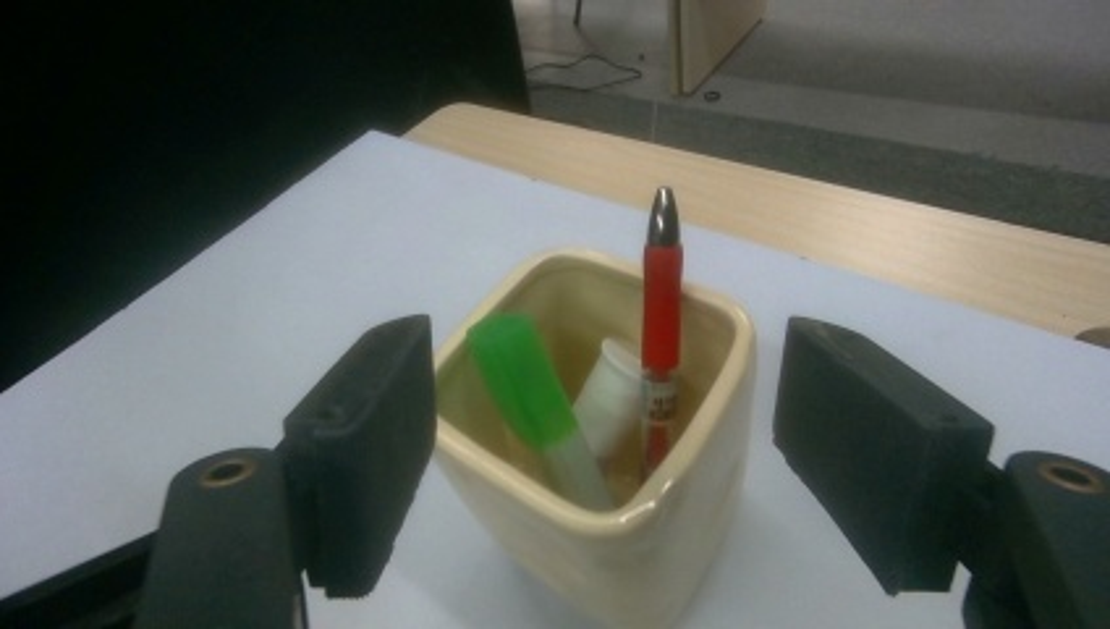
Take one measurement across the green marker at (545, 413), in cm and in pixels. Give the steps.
Actual span ~ 2.0 cm
Edge pixels: (511, 431), (569, 402)
Span in the image = sqrt((569 - 511)**2 + (431 - 402)**2) = 65 px
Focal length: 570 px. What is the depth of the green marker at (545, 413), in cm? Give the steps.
Distance = focal length * actual span / span in the image = 570 * 2.0 / 65 = 17.5 cm
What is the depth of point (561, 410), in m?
0.171
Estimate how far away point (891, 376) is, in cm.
7.7
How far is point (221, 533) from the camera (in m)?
0.054
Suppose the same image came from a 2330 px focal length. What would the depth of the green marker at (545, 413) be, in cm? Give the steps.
Distance = focal length * actual span / span in the image = 2330 * 2.0 / 65 = 71.7 cm
